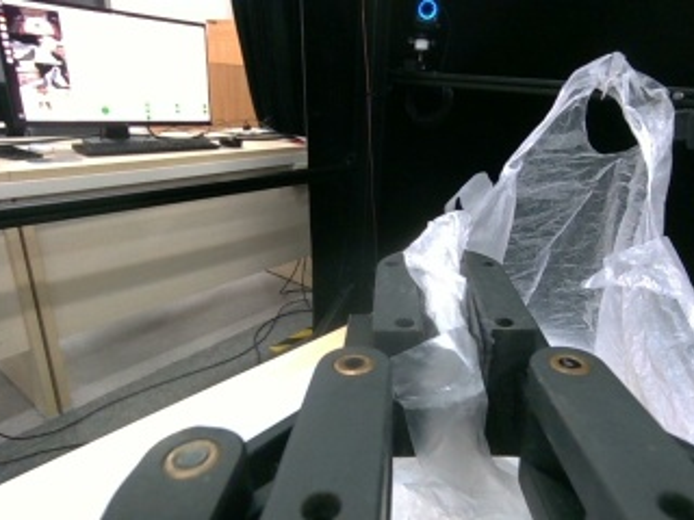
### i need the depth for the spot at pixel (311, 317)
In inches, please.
about 84.4 in

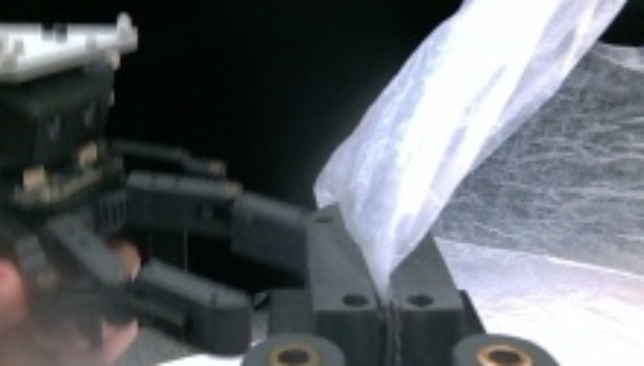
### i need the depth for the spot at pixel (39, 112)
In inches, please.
about 9.2 in

